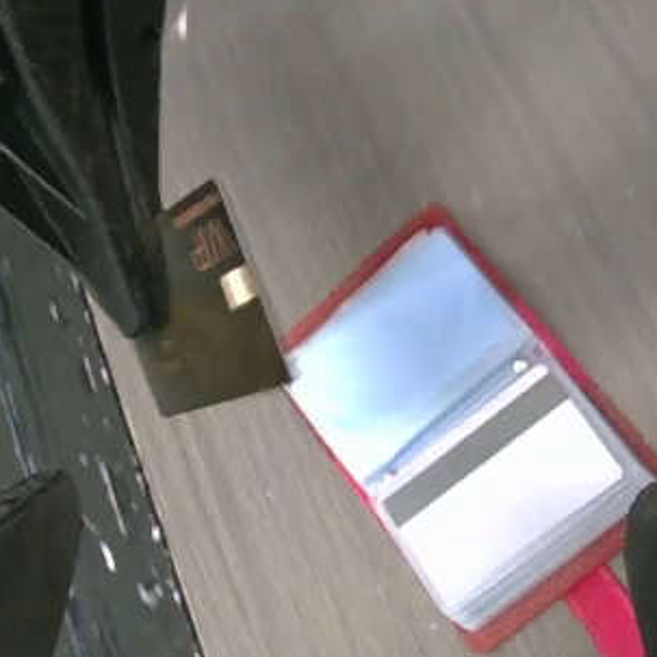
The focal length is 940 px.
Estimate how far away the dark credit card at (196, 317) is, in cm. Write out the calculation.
True size ≈ 5.3 cm
Edge pixels: (158, 215), (227, 400)
Apparent size = √((227 - 158)² + (400 - 215)²) = 197 px
Distance = focal length · true size / apparent size = 940 · 5.3 / 197 = 25.3 cm
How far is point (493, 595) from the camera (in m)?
0.36
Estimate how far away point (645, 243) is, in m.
0.36
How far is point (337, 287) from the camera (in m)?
0.41
